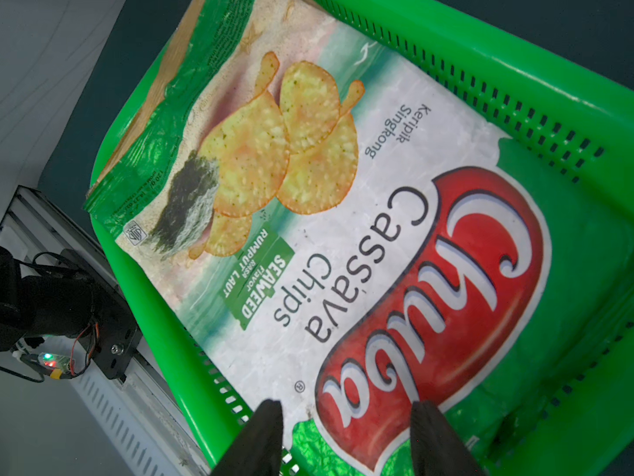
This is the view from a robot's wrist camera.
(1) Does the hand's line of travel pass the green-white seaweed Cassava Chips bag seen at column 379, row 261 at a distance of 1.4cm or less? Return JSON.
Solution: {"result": false}
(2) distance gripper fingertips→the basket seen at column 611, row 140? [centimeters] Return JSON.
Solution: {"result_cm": 16.7}
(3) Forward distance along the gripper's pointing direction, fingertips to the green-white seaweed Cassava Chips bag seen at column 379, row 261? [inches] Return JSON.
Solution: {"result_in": 2.5}
